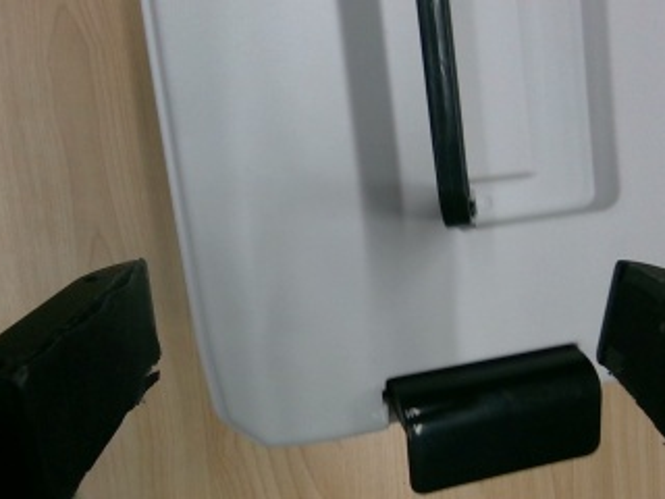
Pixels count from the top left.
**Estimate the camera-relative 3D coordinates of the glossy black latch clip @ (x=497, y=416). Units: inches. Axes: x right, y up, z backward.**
1.9, -2.0, -5.5

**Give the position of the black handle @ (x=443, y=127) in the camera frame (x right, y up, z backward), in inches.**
1.1, 1.3, -5.0

